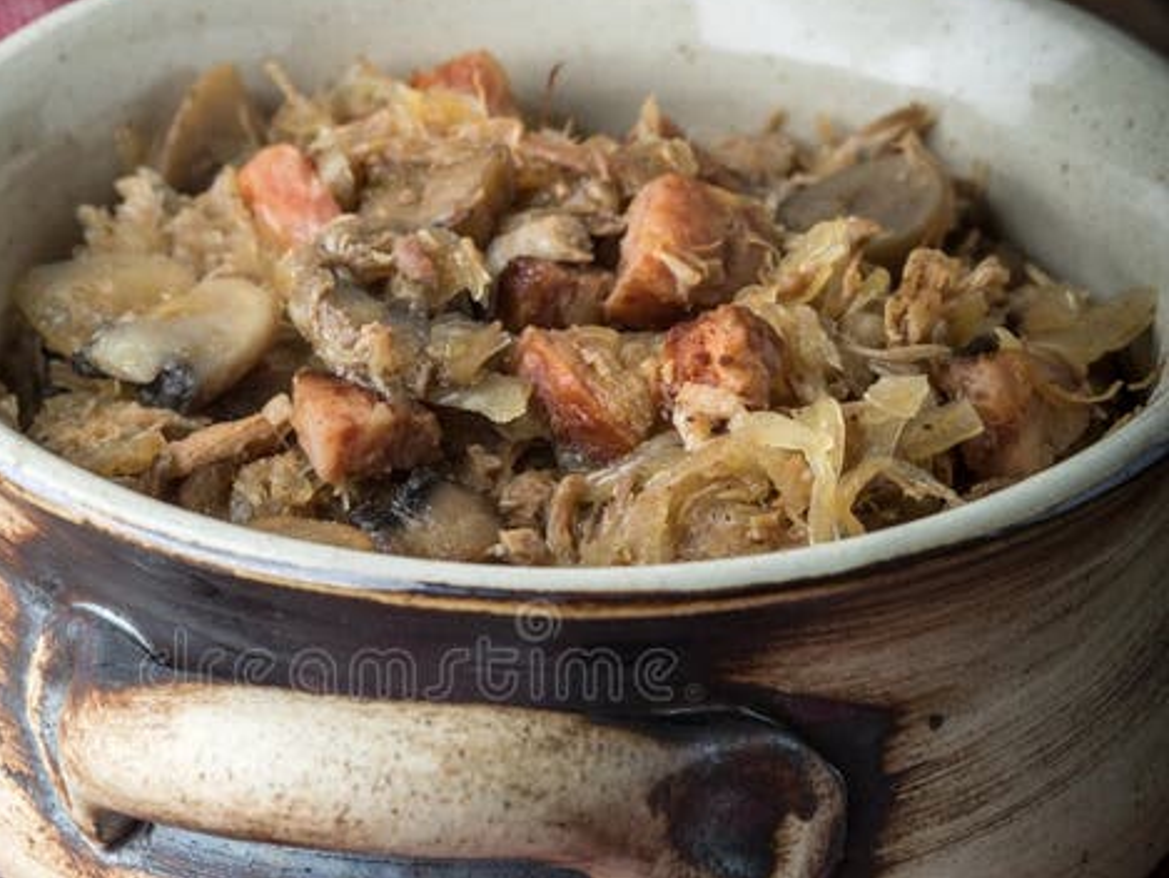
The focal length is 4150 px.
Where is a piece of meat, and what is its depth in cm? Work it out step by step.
Pixel: (686, 250)
Opposite edges: (609, 308), (751, 203)
Size in pixels = sqrt((751 - 609)**2 + (308 - 203)**2) = 177 px
True size ~ 2.2 cm
Depth = focal length * true size / size in pixels = 4150 * 2.2 / 177 = 51.6 cm
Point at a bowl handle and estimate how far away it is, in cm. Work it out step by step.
Pixel: (454, 786)
Opposite edges: (28, 712), (836, 846)
Size in pixels = sqrt((836 - 28)**2 + (846 - 712)**2) = 819 px
True size ~ 9.0 cm
Depth = focal length * true size / size in pixels = 4150 * 9.0 / 819 = 45.6 cm
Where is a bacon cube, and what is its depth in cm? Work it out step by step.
Pixel: (360, 430)
Opposite edges: (292, 410), (439, 450)
Size in pixels = sqrt((439 - 292)**2 + (450 - 410)**2) = 152 px
True size ~ 1.8 cm
Depth = focal length * true size / size in pixels = 4150 * 1.8 / 152 = 49.1 cm
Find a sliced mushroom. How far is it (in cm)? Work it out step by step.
Pixel: (190, 342)
Opposite edges: (95, 370), (280, 313)
Size in pixels = sqrt((280 - 95)**2 + (370 - 313)**2) = 194 px
True size ~ 2.4 cm
Depth = focal length * true size / size in pixels = 4150 * 2.4 / 194 = 51.3 cm
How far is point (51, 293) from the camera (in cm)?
52.9
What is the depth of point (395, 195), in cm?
52.7
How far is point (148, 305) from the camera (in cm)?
52.3
